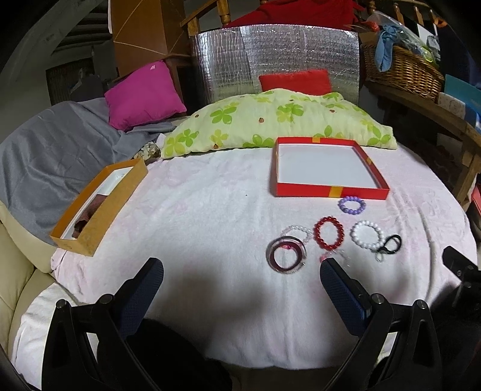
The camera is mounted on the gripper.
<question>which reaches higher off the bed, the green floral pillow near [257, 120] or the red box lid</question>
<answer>green floral pillow</answer>
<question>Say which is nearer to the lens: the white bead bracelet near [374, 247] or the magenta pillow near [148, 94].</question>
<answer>white bead bracelet</answer>
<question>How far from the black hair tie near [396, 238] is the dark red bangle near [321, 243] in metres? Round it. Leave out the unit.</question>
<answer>0.16</answer>
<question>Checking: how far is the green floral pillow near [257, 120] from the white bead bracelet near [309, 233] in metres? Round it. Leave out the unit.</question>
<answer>0.42</answer>
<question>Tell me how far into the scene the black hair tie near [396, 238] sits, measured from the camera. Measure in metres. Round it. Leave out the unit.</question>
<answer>0.25</answer>
